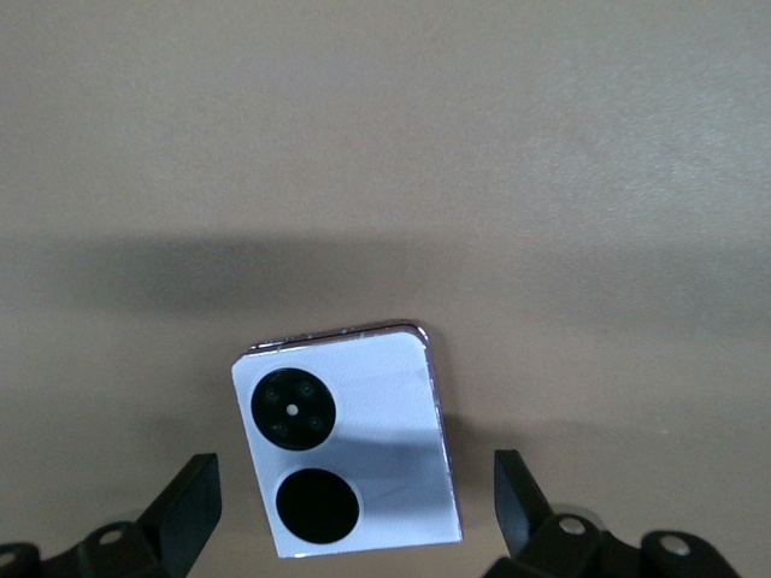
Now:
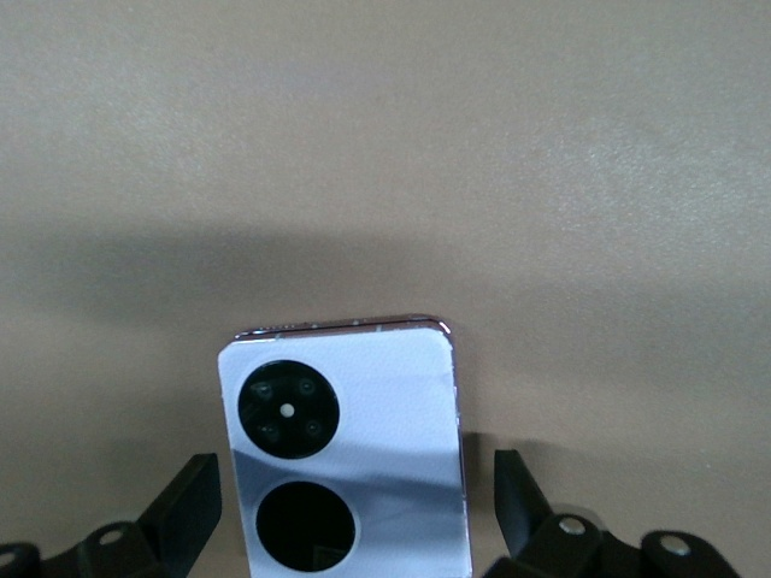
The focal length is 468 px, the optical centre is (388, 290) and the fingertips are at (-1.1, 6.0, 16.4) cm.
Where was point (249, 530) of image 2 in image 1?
[271, 511]
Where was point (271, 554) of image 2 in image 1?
[291, 531]
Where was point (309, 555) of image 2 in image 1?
[322, 530]
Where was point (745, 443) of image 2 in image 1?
[694, 409]
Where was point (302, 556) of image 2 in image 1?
[317, 531]
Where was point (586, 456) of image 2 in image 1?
[556, 431]
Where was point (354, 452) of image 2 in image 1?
[351, 441]
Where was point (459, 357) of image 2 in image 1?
[436, 353]
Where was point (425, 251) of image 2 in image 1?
[413, 251]
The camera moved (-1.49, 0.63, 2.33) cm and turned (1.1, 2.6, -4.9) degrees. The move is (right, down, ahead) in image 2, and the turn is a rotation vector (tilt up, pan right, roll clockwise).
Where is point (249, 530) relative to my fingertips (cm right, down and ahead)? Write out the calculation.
In image 1: (271, 511)
Lens distortion: small
With the camera's turn undone = (271, 511) rotated by (-1.1, -2.6, 4.9) degrees = (228, 513)
Shift in x = 228 - 249 = -21 px
Pixels from centre = 228 - 388 = -160 px
Depth = (focal length × move right - pixels from centre × move ahead) / shift = (468 × (-1.49) - (-160) × 2.33) / (-21) = (-697.32 - (-372.8)) / (-21) = -324.52 / (-21) = 15.5 cm
Right of the camera = (x - centre x) × depth / focal length = (249 - 388) × 15.5 / 468 = -4.6 cm
Down from the camera = (y - centre y) × depth / focal length = (530 - 290) × 15.5 / 468 = 7.9 cm
Offset = (right, down, depth) - fingertips = (-4.6, 7.9, 15.5) - (-1.1, 6.0, 16.4) = (-3.5, 1.9, -0.9) cm
If I closed now, would that point be between the fingertips? no
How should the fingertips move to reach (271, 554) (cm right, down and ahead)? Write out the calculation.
In image 1: (291, 531)
Lens distortion: small
With the camera's turn undone = (291, 531) rotated by (-1.1, -2.6, 4.9) degrees = (246, 535)
Shift in x = 246 - 271 = -25 px
Pixels from centre = 246 - 388 = -142 px
Depth = (focal length × move right - pixels from centre × move ahead) / shift = (468 × (-1.49) - (-142) × 2.33) / (-25) = (-697.32 - (-330.86)) / (-25) = -366.46 / (-25) = 14.7 cm
Right of the camera = (x - centre x) × depth / focal length = (271 - 388) × 14.7 / 468 = -3.7 cm
Down from the camera = (y - centre y) × depth / focal length = (554 - 290) × 14.7 / 468 = 8.3 cm
Offset = (right, down, depth) - fingertips = (-3.7, 8.3, 14.7) - (-1.1, 6.0, 16.4) = (-2.6, 2.3, -1.7) cm
If I closed now, would that point be between the fingertips? no
